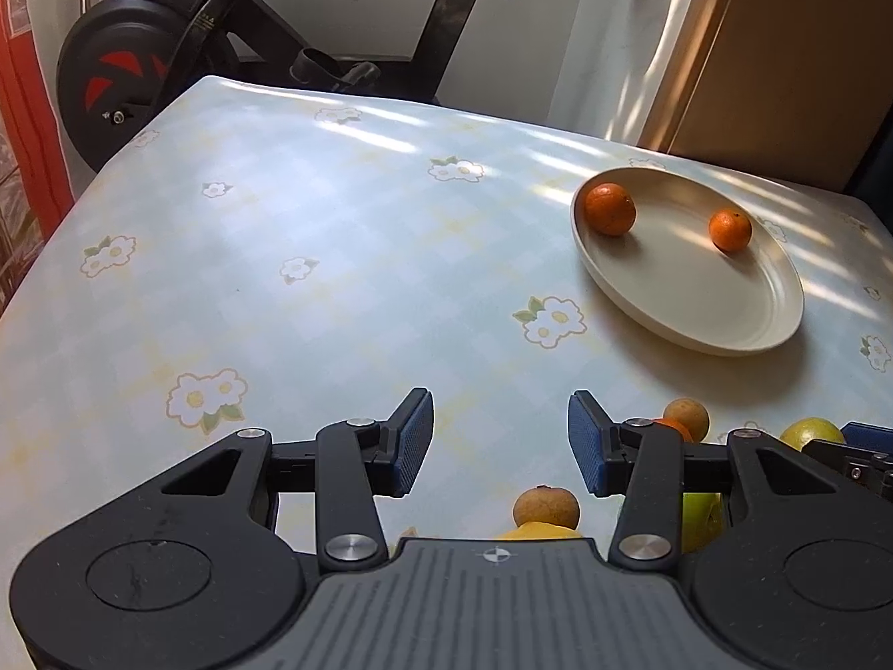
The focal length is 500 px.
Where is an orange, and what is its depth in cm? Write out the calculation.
Location: (608, 205)
Opposite edges: (584, 209), (636, 209)
Apparent span = 636 - 584 = 52 px
True span ~ 3.9 cm
Distance from the camera = focal length * true span / apparent span = 500 * 3.9 / 52 = 37.5 cm
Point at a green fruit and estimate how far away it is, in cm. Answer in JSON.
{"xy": [805, 431], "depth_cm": 23.4}
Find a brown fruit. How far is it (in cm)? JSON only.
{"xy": [546, 503], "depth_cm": 20.1}
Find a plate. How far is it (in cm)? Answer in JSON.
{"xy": [712, 302], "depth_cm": 34.6}
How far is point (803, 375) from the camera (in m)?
0.316
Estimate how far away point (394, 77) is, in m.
0.785
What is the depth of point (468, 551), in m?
0.060
